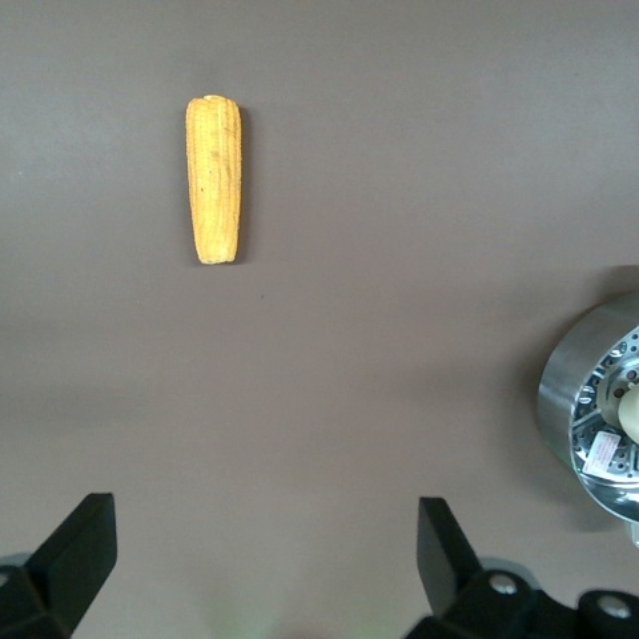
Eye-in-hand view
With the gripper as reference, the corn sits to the left.
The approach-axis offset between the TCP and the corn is 13.2 inches.
